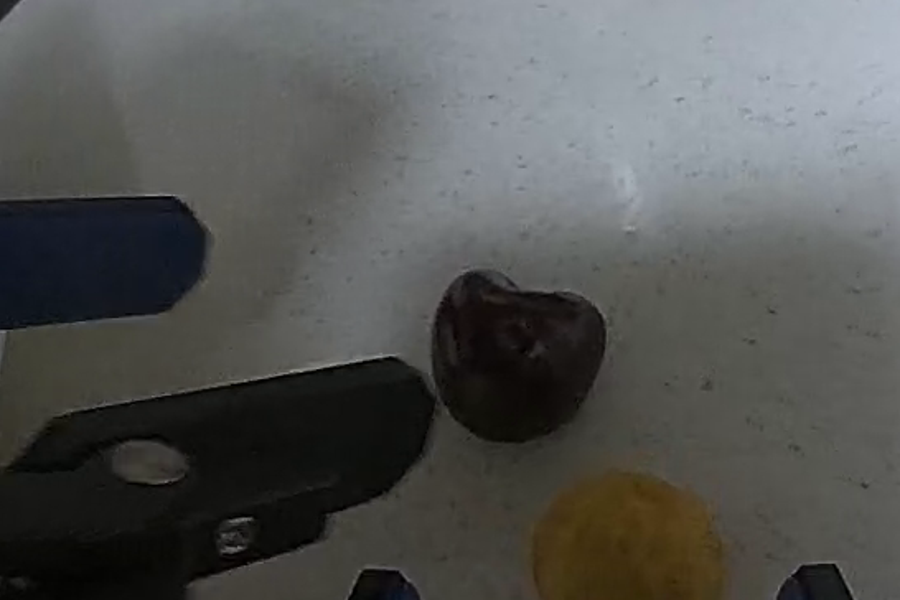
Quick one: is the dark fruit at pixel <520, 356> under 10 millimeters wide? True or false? False.
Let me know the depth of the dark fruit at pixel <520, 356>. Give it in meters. 0.157 meters.
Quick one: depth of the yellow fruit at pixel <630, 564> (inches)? 5.3 inches.
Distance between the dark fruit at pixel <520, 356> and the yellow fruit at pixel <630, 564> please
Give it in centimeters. 3.9 centimeters.
